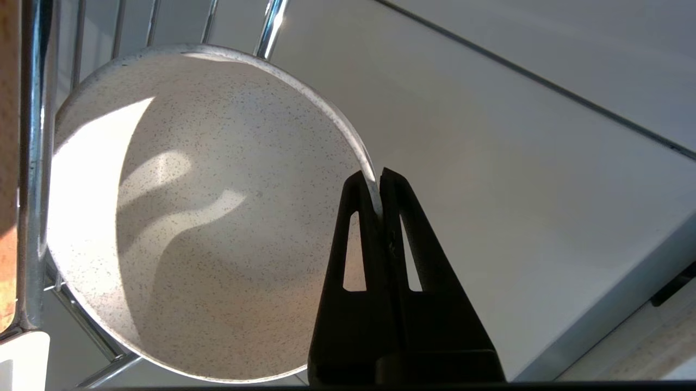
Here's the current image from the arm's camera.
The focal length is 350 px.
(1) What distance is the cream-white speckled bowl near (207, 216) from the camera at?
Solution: The camera is 17.5 centimeters from the cream-white speckled bowl near (207, 216).
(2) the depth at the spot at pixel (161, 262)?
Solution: Roughly 17.4 centimeters.
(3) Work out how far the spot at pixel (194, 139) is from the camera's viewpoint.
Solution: It's 16.2 centimeters away.
